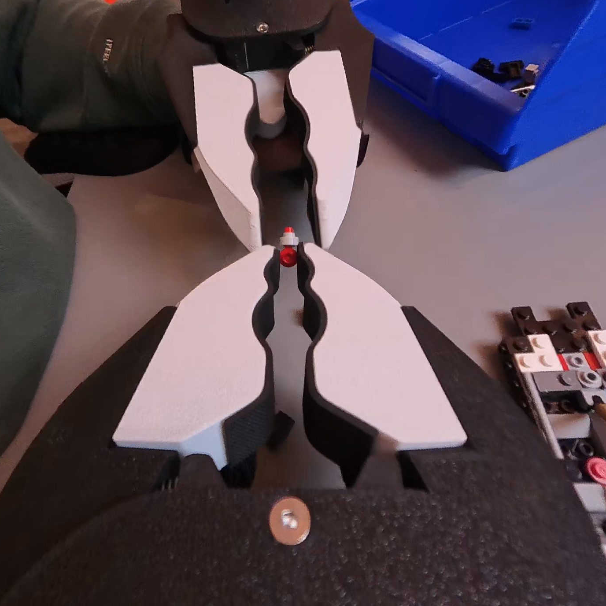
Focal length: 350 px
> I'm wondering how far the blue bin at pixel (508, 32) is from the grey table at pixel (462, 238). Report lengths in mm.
245 mm
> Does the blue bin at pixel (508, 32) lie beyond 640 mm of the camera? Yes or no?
No
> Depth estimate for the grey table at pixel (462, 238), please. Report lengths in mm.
208 mm
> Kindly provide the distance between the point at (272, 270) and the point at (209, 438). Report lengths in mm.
64 mm
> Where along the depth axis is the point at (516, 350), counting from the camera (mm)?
161 mm
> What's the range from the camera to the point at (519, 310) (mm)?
171 mm
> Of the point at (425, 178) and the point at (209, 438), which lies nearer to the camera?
The point at (209, 438)
